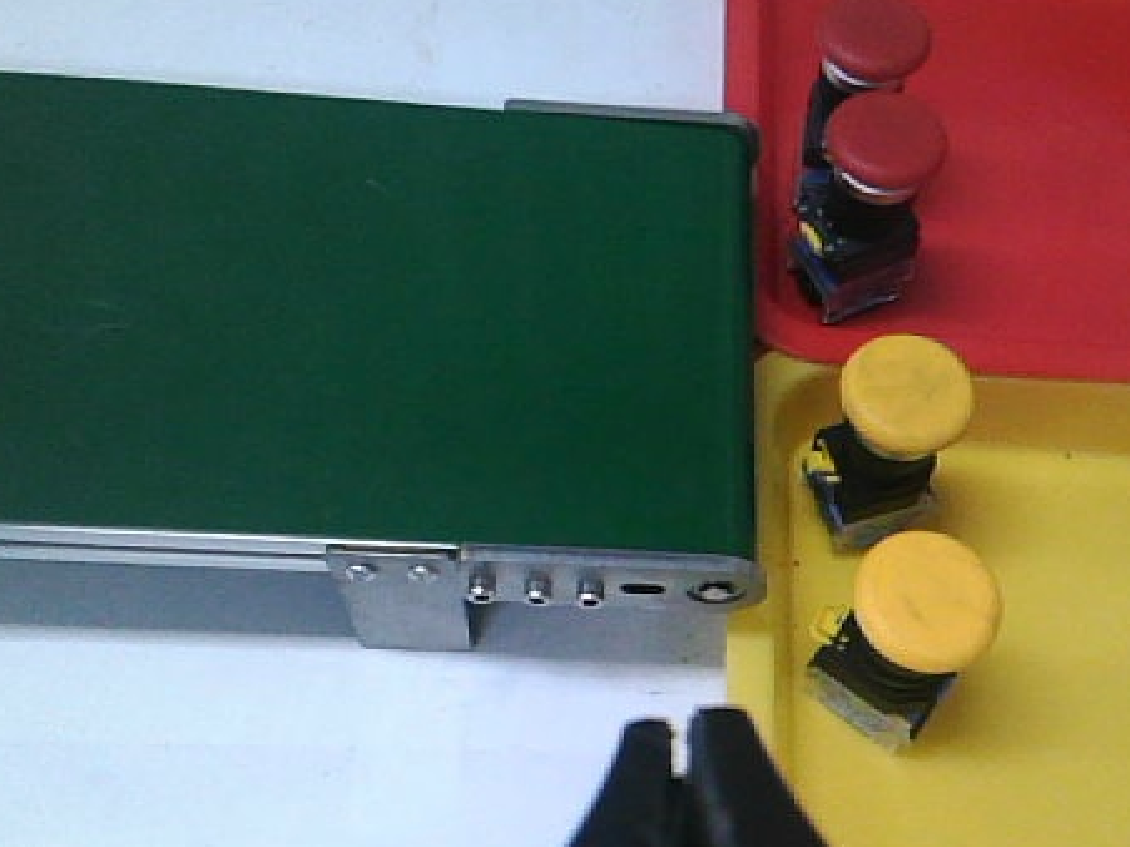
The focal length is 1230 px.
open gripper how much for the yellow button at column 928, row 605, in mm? 36 millimeters
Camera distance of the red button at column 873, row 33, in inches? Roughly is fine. 16 inches
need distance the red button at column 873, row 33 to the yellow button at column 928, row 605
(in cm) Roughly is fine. 20 centimeters
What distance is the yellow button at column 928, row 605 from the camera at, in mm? 309 millimeters
